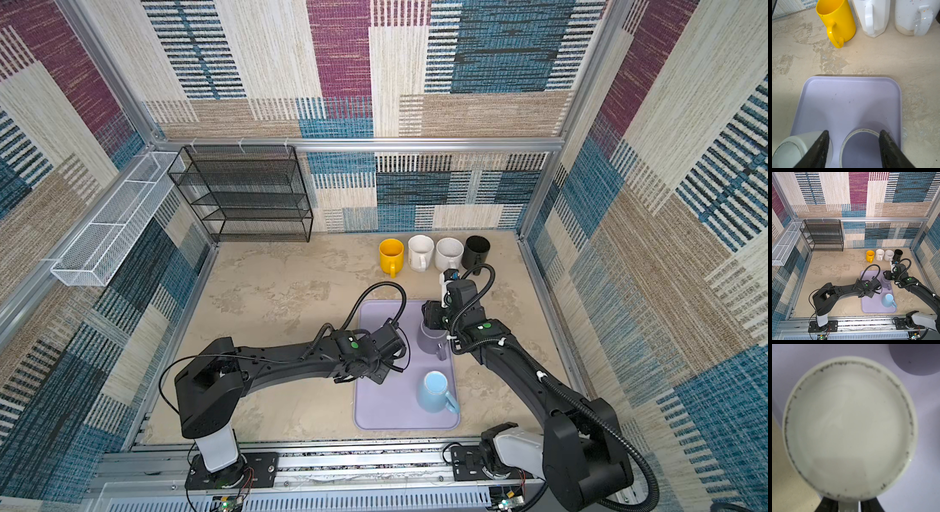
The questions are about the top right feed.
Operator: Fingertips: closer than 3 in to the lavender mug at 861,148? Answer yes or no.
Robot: yes
